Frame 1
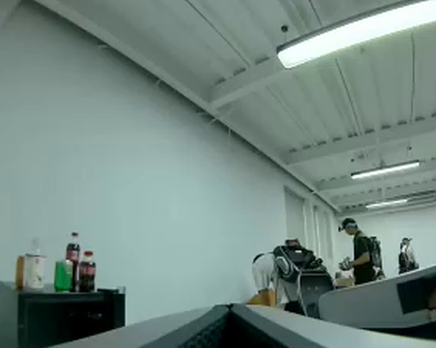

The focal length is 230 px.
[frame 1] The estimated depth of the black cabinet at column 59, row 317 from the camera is 0.83 m.
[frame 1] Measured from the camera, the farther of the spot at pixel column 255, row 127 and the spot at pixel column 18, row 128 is the spot at pixel column 255, row 127.
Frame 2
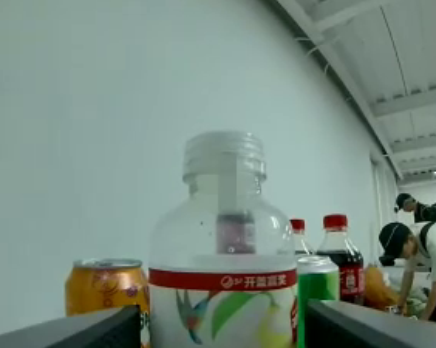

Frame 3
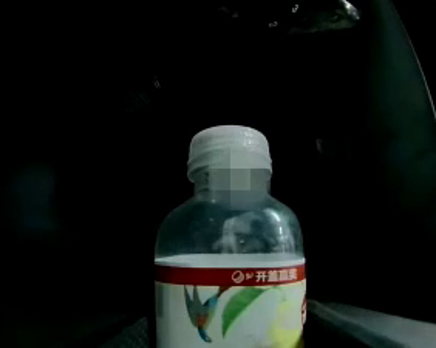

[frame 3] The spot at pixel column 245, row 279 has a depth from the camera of 0.07 m.
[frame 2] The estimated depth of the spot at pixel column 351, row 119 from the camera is 2.48 m.
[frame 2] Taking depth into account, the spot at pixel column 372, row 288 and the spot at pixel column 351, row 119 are 1.85 m apart.
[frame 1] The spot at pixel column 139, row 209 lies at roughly 1.63 m from the camera.
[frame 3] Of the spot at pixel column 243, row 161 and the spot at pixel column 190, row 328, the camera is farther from the spot at pixel column 243, row 161.
